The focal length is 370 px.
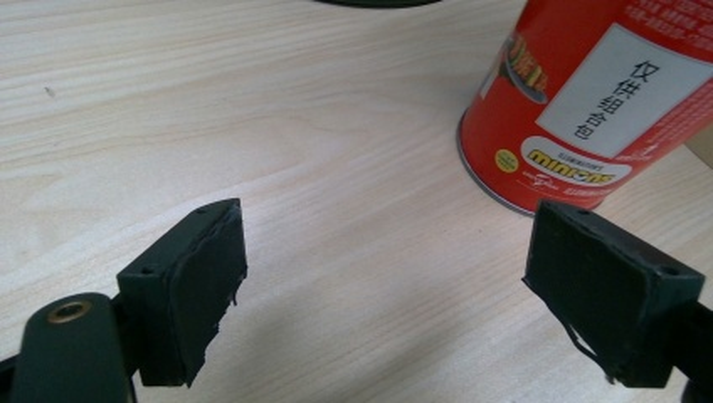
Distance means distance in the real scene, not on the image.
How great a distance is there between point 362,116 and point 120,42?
120 mm

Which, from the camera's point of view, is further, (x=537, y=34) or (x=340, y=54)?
(x=340, y=54)

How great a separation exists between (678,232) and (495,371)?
0.350 ft

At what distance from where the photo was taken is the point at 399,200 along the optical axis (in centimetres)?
14.5

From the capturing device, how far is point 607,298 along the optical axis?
2.66 inches

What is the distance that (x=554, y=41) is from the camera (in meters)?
0.102

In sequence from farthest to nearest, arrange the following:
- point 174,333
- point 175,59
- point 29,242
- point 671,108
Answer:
1. point 175,59
2. point 29,242
3. point 671,108
4. point 174,333

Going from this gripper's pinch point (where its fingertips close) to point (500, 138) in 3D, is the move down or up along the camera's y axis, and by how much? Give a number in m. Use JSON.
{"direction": "up", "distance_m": 0.031}

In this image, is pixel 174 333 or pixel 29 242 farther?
pixel 29 242

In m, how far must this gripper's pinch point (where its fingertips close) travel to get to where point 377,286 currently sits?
0.026

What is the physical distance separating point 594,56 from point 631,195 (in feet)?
0.312

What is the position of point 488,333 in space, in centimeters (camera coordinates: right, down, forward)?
(4.5, 4.5, 12.3)

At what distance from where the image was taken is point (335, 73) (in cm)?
17.7

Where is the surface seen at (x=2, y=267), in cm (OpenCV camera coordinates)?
(-11.4, 2.1, 11.7)

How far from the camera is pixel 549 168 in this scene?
0.412 ft

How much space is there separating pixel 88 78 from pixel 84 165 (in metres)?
0.048

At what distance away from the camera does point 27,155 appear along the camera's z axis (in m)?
0.137

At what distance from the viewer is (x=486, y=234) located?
0.142m

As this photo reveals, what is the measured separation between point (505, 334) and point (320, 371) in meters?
0.063

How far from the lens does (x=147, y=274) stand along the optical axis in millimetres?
59

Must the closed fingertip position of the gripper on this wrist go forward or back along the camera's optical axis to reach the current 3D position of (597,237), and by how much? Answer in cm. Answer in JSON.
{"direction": "back", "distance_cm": 4.4}

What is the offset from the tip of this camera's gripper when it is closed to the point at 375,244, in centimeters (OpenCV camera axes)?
(-0.3, 0.8, 2.2)

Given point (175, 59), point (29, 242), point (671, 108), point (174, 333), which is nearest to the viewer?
point (174, 333)

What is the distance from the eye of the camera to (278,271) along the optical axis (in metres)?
0.126

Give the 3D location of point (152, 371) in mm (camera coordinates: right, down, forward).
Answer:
(-36, 30, 63)

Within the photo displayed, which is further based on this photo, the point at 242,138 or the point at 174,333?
the point at 242,138

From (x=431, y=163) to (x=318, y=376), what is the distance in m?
0.094
